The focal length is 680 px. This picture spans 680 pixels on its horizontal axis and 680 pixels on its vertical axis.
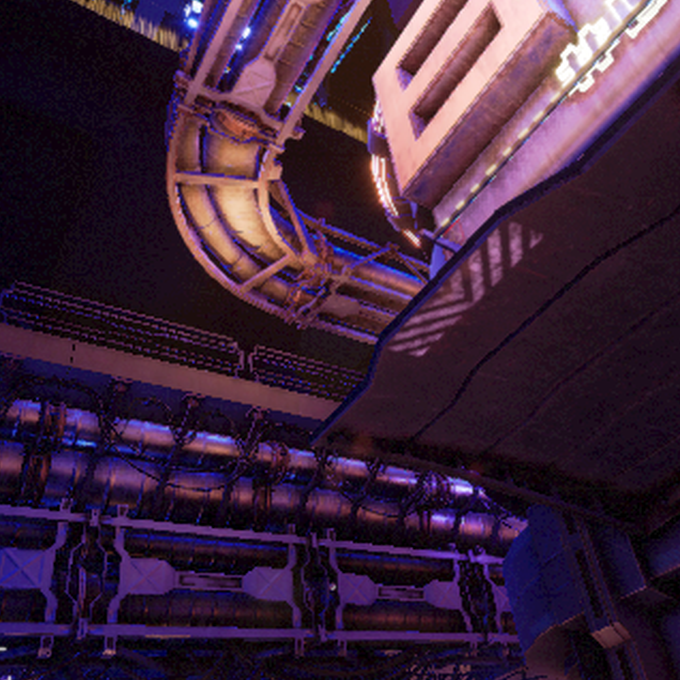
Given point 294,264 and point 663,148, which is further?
point 294,264

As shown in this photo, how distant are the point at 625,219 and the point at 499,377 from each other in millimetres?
1702

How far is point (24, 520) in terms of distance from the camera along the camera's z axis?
45.3ft

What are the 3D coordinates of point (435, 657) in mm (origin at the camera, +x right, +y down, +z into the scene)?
(2518, 8165, 17178)

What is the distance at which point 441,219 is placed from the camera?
1076cm

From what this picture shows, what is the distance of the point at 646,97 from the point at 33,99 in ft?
226

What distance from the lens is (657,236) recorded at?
4.27 metres

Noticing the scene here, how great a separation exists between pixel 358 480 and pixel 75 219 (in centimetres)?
6434

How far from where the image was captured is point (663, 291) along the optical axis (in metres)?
4.73

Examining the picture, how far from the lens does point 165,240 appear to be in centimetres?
7690

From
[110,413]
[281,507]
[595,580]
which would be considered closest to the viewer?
[595,580]

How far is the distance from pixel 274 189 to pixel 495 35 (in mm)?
10557

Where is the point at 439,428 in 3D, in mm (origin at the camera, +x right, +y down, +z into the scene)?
(895, 777, 5883)

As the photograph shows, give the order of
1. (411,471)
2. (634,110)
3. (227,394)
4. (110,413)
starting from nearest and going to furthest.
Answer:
(634,110), (110,413), (227,394), (411,471)

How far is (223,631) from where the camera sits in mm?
14173

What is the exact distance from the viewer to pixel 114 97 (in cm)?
6513

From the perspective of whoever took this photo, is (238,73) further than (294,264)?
No

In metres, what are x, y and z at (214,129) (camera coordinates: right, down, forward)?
(-2.88, -5.02, 16.95)

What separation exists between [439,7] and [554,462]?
812 cm

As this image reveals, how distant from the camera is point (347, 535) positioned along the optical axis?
17684mm

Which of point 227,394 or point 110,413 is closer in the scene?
point 110,413

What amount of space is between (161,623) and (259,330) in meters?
60.4

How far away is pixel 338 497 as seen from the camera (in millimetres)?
18017
